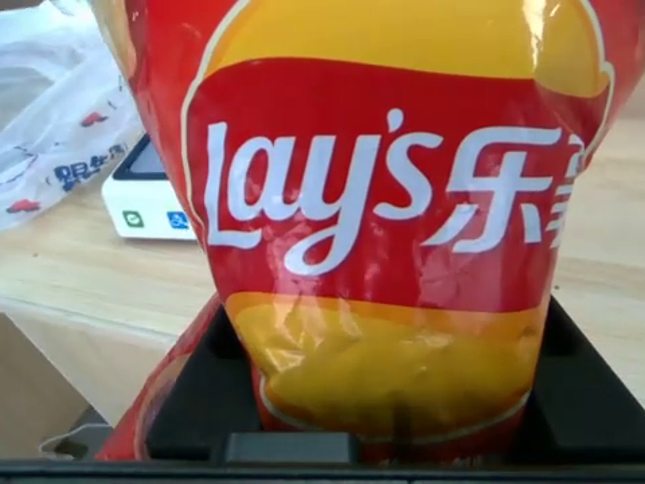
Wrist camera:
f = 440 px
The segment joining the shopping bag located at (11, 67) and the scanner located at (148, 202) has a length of 0.378 m.
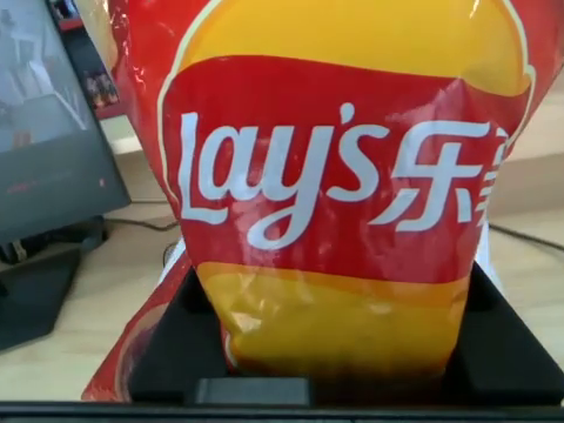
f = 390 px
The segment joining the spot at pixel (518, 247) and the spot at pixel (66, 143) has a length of 0.543 m.
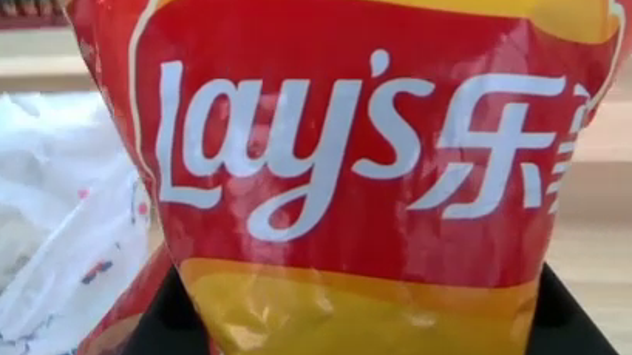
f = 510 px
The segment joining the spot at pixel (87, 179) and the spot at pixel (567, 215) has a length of 0.471 m.
